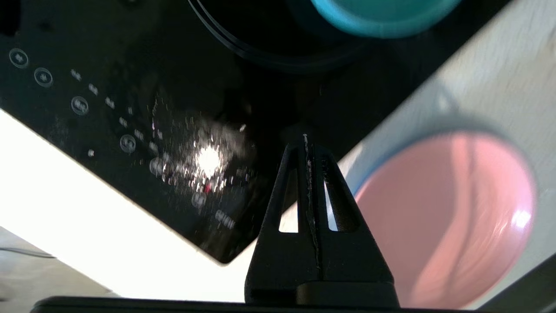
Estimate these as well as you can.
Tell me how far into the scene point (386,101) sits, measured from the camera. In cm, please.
25.1 cm
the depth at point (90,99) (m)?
0.225 m
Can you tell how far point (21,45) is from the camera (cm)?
20.8 cm
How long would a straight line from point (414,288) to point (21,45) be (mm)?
428 mm
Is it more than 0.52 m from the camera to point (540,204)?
no
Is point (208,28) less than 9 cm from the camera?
no
